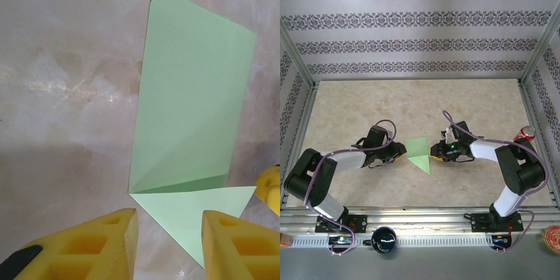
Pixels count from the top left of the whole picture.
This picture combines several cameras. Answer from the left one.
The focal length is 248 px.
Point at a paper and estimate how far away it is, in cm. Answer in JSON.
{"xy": [191, 92], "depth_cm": 14.2}
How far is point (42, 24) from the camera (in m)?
0.079
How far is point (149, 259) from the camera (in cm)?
15.4
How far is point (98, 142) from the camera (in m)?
0.105
